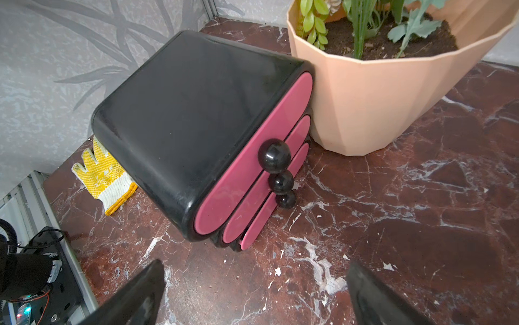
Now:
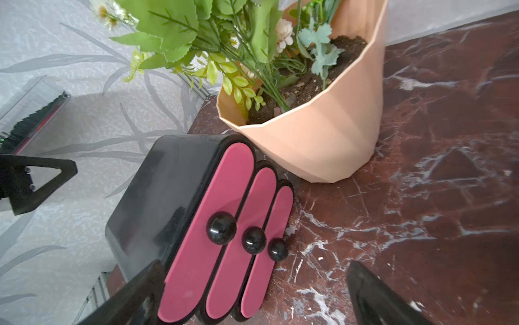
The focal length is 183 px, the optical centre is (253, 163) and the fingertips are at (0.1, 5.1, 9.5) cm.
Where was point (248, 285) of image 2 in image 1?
[255, 221]
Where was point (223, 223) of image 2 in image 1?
[281, 151]
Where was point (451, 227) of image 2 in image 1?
[434, 217]
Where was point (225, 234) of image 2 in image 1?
[278, 162]
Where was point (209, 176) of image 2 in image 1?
[279, 96]
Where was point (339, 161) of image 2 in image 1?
[377, 135]
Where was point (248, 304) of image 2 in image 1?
[247, 238]
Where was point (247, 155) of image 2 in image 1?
[308, 92]
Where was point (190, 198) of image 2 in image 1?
[259, 111]
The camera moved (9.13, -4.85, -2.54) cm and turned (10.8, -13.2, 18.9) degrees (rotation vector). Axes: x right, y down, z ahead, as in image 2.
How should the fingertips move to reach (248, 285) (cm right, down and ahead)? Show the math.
Same point in image 1: (255, 221)
Lens distortion: small
Without the rotation = (255, 221) rotated by (-10.8, 13.2, -18.9) degrees = (327, 253)
Disparity in x = 327 - 248 = 79 px
Pixels from centre = 327 - 253 = 74 px
Depth = (focal length · move right - pixels from centre · move ahead) / disparity = (183 · 9.13 - 74 · (-2.54)) / 79 = (1670.79 - (-187.96)) / 79 = 1858.75 / 79 = 23.5 cm
Right of the camera ≈ -0.6 cm
Down from the camera ≈ 14.5 cm
From the fingertips = (right, down, depth) - fingertips = (-0.6, 14.5, 23.5) - (0.1, 5.1, 9.5) = (-0.7, 9.4, 14.0) cm
Would closing now pinch that exact spot? no
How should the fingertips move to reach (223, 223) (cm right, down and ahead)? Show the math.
Same point in image 1: (281, 151)
Lens distortion: small
Without the rotation = (281, 151) rotated by (-10.8, 13.2, -18.9) degrees = (326, 169)
Disparity in x = 326 - 223 = 103 px
Pixels from centre = 326 - 253 = 73 px
Depth = (focal length · move right - pixels from centre · move ahead) / disparity = (183 · 9.13 - 73 · (-2.54)) / 103 = (1670.79 - (-185.42)) / 103 = 1856.21 / 103 = 18.0 cm
Right of the camera ≈ -3.0 cm
Down from the camera ≈ 5.5 cm
From the fingertips = (right, down, depth) - fingertips = (-3.0, 5.5, 18.0) - (0.1, 5.1, 9.5) = (-3.1, 0.4, 8.5) cm
Would closing now pinch that exact spot? no
